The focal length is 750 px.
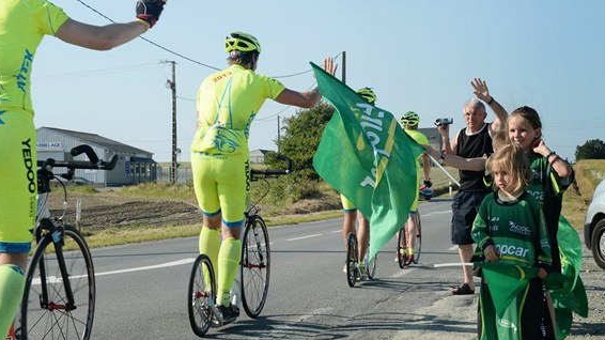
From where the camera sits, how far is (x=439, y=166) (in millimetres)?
5789

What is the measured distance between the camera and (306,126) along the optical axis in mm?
50760

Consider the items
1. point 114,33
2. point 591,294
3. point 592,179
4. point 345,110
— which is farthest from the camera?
point 592,179

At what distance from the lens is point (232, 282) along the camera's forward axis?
19.8ft

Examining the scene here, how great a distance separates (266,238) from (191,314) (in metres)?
1.36

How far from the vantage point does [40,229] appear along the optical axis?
4.22 meters

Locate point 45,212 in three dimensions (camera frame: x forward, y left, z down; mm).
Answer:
(4299, 1466, 241)

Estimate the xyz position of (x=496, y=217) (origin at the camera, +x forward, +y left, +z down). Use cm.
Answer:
(471, -122, 30)

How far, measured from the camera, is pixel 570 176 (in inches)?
196

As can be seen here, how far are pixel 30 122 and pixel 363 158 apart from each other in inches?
99.6

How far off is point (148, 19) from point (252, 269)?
3.28 metres

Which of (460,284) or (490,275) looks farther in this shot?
(460,284)

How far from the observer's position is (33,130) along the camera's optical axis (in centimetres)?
372

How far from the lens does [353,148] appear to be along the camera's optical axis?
5537mm

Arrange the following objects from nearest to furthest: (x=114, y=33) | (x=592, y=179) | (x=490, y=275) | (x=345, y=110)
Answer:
(x=114, y=33) → (x=490, y=275) → (x=345, y=110) → (x=592, y=179)

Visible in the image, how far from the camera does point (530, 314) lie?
4.62m

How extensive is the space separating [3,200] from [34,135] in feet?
1.23

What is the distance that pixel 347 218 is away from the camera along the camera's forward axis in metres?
8.89

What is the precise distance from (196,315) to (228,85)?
184cm

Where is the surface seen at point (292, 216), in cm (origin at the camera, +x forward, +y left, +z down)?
(2857, 39, 177)

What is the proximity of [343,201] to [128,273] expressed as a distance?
306 cm

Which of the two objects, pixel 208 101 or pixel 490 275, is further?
pixel 208 101

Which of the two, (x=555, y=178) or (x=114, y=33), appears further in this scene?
(x=555, y=178)
